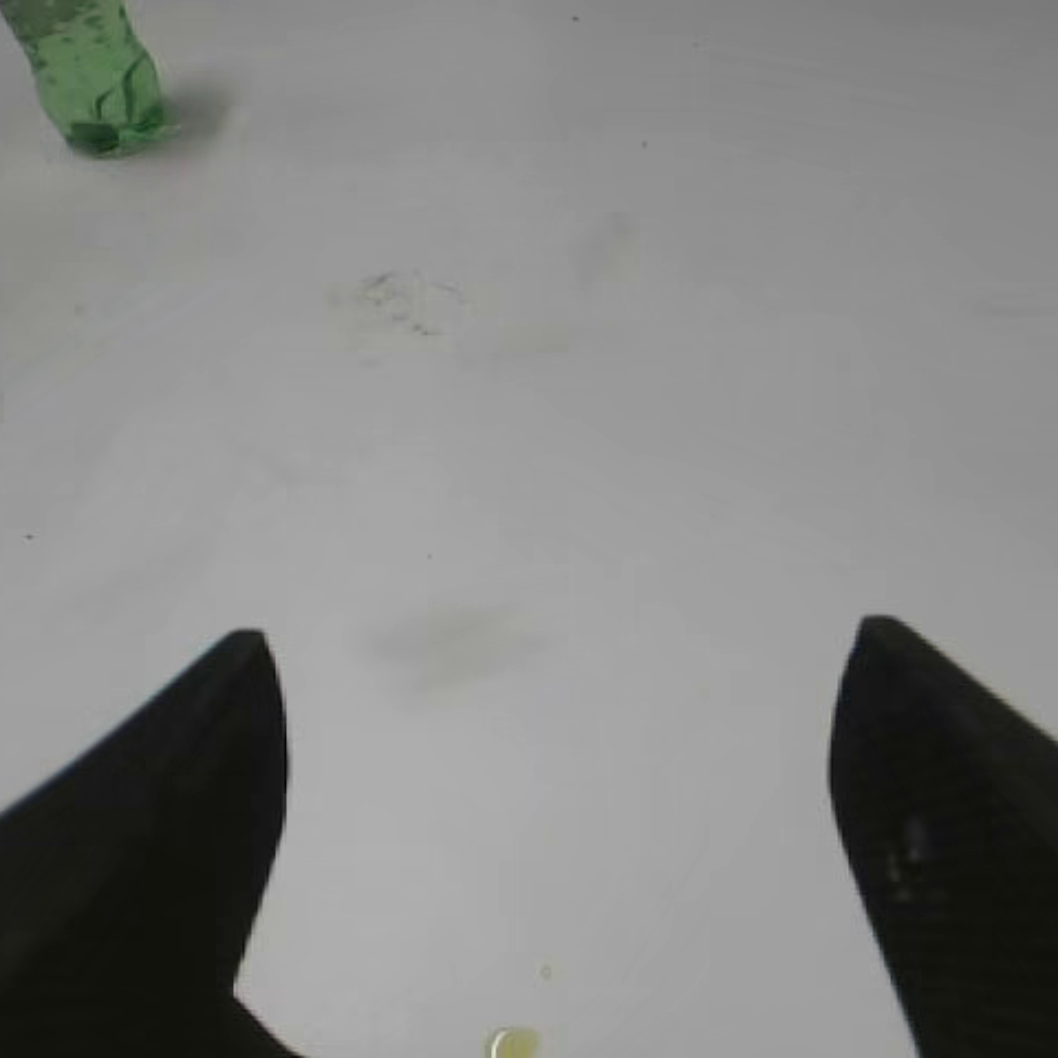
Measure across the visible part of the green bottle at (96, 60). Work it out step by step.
Actual size ≈ 5.4 cm
Edge pixels: (38, 86), (139, 42)
Apparent size = √((139 - 38)² + (86 - 42)²) = 110 px
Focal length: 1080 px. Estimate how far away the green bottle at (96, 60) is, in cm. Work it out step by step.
Depth = focal length × actual size / apparent size = 1080 × 5.4 / 110 = 53.0 cm
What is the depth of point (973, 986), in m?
0.091
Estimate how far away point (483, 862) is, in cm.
32.9
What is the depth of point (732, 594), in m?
0.380
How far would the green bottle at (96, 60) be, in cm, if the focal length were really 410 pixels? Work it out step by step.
Depth = focal length × actual size / apparent size = 410 × 5.4 / 110 = 20.1 cm
